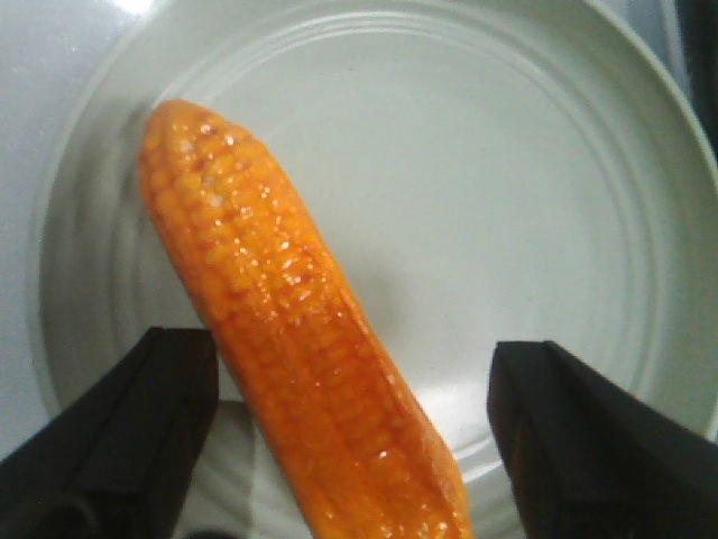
(1) Can you estimate how far pixel 413,323 is from pixel 145,518 (centimeters)? A rough figure will do.
Solution: 11 centimetres
(2) Which is nearest the camera out of pixel 515,495 and pixel 684,318?
Solution: pixel 515,495
(3) how about pixel 145,518, is it farther than 4 centimetres from the camera
(Y/N)
Solution: Y
(4) farther from camera: pixel 275,389 or pixel 413,323?
Solution: pixel 413,323
